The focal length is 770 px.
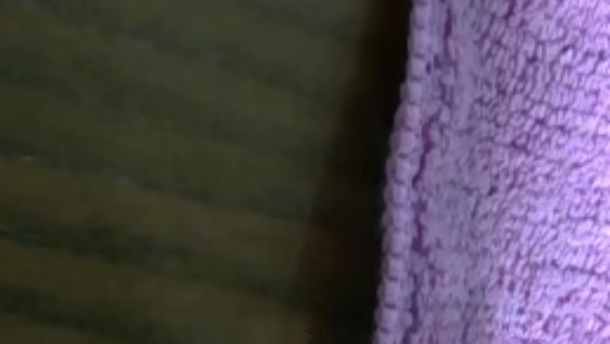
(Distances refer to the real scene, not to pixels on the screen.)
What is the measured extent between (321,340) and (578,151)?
44mm

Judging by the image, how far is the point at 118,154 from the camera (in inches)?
3.19

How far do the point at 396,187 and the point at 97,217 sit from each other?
1.35 inches

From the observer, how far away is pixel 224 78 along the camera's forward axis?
0.277ft

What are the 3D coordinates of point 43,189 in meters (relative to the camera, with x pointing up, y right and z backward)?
(-0.002, -0.026, -0.078)

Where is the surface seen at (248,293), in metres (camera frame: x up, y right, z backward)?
(-0.015, -0.007, -0.092)

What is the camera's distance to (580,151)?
10.6 centimetres

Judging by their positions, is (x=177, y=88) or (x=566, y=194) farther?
(x=566, y=194)

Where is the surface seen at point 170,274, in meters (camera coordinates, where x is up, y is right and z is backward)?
(-0.012, -0.015, -0.087)

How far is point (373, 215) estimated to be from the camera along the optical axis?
0.10 meters

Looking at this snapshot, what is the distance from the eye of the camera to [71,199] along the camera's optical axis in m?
0.08

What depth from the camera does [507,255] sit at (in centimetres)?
10.4

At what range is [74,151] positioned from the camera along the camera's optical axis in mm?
79

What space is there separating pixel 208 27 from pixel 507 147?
4.2cm

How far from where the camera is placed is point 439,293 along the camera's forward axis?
9.5 centimetres

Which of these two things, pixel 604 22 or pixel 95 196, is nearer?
pixel 95 196

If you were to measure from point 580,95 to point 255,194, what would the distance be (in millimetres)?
47

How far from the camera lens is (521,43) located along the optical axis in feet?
0.32
